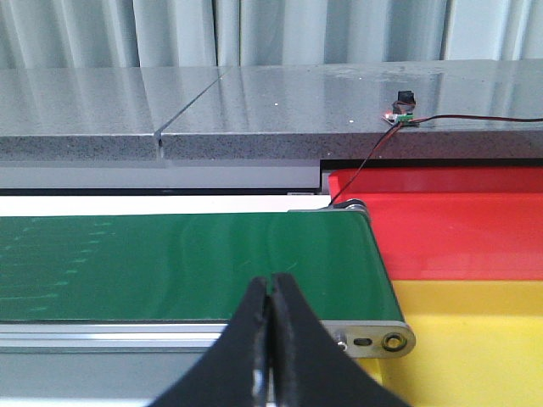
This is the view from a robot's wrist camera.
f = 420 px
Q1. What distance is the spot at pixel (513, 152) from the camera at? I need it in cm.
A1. I'd estimate 54.4 centimetres.

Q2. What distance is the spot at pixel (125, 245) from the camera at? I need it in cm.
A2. I'd estimate 36.6 centimetres.

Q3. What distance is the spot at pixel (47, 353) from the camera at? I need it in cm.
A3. I'd estimate 29.6 centimetres.

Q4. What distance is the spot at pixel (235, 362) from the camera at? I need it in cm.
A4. I'd estimate 7.3 centimetres.

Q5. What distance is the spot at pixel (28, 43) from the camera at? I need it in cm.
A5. I'd estimate 120.8 centimetres.

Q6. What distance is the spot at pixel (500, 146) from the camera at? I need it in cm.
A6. I'd estimate 54.1 centimetres.

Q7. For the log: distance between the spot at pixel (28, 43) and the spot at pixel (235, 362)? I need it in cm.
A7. Estimated: 140.3 centimetres.

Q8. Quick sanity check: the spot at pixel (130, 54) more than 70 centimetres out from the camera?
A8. yes

